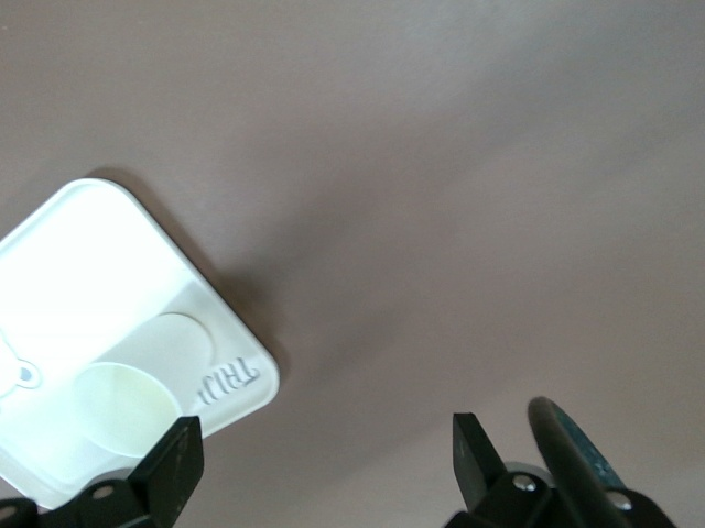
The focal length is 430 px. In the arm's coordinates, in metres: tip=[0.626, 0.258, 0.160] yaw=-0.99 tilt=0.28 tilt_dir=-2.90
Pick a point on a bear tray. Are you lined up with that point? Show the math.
Bear tray: pixel (66, 287)
Going straight down, the gripper lands at: (358, 266)
Error right in the image ~ -0.229 m
Error up in the image ~ -0.022 m
Image right, in the arm's axes = (cos(yaw), sin(yaw)) = (cos(-0.99), sin(-0.99)) = (0.549, -0.836)
Image up, in the arm's axes = (-sin(yaw), cos(yaw)) = (0.836, 0.549)
Move = error right * image right + error up * image up = -0.229 * (0.549, -0.836) + (-0.022) * (0.836, 0.549) = (-0.144, 0.179) m
Goal = tip + move = (0.626, 0.258) + (-0.144, 0.179) = (0.482, 0.437) m
Distance to move = sqrt((-0.144)**2 + 0.179**2) = 0.230 m
Lined up (within 0.02 m)? 0.230 >= 0.02, so no
